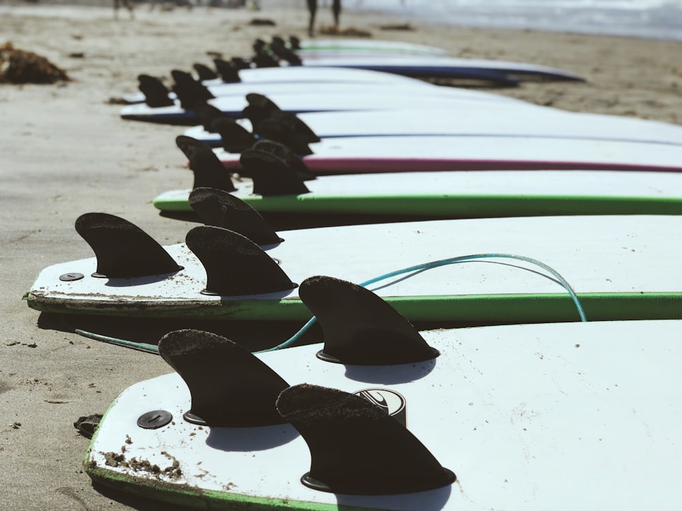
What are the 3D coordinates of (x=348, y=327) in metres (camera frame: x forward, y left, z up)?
(1.72, -0.02, -0.17)

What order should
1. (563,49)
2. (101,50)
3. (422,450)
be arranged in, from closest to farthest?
(422,450), (101,50), (563,49)

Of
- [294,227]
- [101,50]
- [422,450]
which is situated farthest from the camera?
[101,50]

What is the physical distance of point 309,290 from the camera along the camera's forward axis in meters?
1.71

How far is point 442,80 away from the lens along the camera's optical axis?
8.51m

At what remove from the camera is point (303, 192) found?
311cm

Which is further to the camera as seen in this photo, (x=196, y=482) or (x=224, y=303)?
(x=224, y=303)

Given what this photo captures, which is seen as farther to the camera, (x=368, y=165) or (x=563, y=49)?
(x=563, y=49)

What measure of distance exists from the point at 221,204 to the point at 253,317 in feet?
1.62

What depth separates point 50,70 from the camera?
21.2 ft

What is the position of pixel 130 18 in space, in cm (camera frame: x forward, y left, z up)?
(1794, 531, 598)

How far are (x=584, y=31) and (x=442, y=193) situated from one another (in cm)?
1985

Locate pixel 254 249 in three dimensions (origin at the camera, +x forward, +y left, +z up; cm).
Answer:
(205, 25, 2)

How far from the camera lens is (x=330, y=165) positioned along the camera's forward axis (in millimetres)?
3559

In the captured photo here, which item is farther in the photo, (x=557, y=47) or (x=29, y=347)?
(x=557, y=47)

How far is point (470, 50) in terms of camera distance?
493 inches

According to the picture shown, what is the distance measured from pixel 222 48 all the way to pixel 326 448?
10.8 meters

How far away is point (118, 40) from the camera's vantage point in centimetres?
1127

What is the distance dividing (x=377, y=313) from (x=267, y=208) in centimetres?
142

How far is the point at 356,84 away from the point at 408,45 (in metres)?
4.32

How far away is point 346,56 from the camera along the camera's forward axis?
8219 mm

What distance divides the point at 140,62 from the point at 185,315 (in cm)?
727

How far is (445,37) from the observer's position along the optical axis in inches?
623
